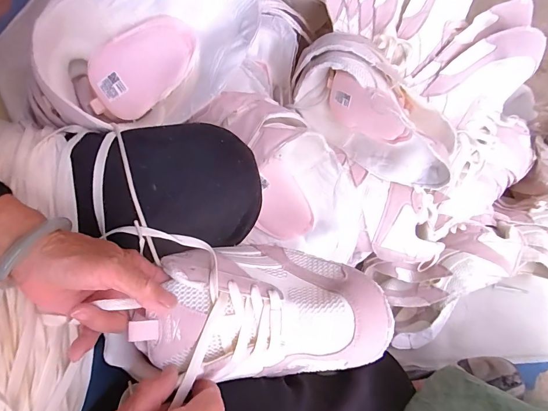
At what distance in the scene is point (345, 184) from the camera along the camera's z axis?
19.01 inches

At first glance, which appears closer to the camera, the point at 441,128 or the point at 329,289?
the point at 329,289

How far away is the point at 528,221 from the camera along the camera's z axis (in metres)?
0.655

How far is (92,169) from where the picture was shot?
30.6 cm

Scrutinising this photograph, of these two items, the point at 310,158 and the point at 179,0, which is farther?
the point at 310,158

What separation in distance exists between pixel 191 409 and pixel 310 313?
11.2cm

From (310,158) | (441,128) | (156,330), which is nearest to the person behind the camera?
(156,330)

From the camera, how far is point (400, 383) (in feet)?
1.847

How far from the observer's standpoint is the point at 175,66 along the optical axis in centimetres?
38.3

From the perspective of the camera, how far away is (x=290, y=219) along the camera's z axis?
0.502 metres

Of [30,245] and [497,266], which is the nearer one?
[30,245]

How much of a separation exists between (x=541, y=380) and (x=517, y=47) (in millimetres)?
642

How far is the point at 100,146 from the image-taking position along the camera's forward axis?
0.313m

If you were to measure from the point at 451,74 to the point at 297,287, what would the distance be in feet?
1.207

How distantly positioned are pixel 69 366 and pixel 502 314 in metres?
0.774

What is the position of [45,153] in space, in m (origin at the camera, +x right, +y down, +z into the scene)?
(-0.202, -0.046, 0.306)

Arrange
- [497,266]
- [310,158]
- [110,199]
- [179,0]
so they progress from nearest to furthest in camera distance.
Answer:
1. [110,199]
2. [179,0]
3. [310,158]
4. [497,266]

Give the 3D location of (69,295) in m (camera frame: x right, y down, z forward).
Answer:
(-0.162, 0.071, 0.274)

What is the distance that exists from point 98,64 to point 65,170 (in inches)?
5.65

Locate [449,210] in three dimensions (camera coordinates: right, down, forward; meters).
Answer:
(0.296, 0.008, 0.625)

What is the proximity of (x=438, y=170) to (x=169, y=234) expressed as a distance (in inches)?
13.23

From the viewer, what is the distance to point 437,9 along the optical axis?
476mm

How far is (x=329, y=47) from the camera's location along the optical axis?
0.449 meters
